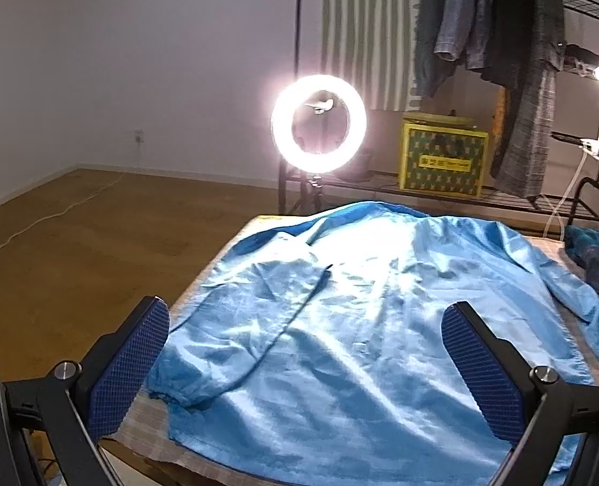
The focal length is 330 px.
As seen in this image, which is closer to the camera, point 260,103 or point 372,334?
point 372,334

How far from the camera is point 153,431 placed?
1.119 ft

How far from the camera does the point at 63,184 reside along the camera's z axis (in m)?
1.981

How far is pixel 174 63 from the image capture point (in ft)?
5.670

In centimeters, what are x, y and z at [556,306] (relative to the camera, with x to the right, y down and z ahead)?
(46.7, 12.9, 46.3)

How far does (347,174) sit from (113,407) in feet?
4.387

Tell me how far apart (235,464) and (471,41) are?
1.184 meters

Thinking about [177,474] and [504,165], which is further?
[504,165]

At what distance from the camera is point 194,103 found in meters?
1.820

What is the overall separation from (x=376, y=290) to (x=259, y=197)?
1.363 meters

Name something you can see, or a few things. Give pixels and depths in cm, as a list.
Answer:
- blue jacket (354, 325): 49.2 cm

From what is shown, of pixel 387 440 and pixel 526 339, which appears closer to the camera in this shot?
pixel 387 440

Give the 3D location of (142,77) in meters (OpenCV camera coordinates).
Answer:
(-1.065, -1.086, 1.835)

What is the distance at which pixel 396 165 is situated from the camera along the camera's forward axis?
1327mm

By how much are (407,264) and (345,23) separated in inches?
38.65

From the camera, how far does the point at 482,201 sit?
117.2 cm

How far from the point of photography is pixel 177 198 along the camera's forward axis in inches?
70.88

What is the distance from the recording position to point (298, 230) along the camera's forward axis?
0.767 m
